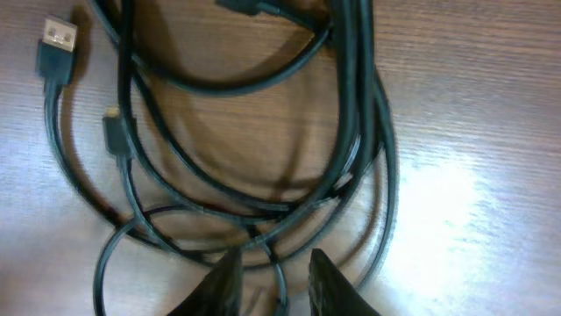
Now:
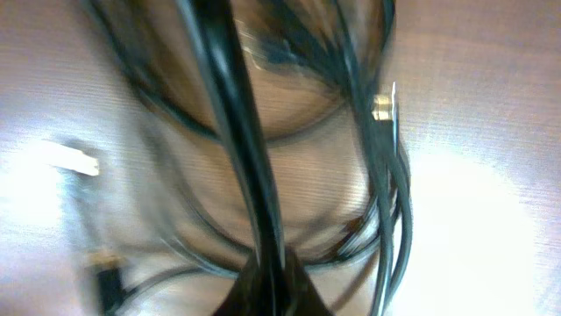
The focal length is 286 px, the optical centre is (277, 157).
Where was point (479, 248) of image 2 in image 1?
[449, 188]
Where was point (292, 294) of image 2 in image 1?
on the gripper
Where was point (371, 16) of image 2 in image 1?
out of view
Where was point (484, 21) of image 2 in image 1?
out of view
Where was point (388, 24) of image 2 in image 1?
out of view
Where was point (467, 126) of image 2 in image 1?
[435, 61]
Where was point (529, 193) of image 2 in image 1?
[494, 130]
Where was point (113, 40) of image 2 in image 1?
out of view
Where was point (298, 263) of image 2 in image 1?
on the gripper
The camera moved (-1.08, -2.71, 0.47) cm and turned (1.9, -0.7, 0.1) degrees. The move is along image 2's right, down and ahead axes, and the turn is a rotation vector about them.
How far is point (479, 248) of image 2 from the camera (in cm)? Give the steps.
Match in image 1: (449, 188)
Lens distortion: small
With the camera's turn undone = (449, 188) rotated by (-1.9, 0.7, -0.1) degrees = (455, 198)
Disparity in y = 198 - 248 = -50 px
Pixels from centre = 198 - 157 = 41 px
Depth = (focal length * move down - pixels from centre * move ahead) / disparity = (286 * (-2.71) - 41 * 0.47) / (-50) = (-775.06 - 19.27) / (-50) = -794.33 / (-50) = 15.9 cm
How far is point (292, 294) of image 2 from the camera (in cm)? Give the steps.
Match in image 1: it moves with the camera, so can't triangulate
Depth by eye ≈ 6.2 cm
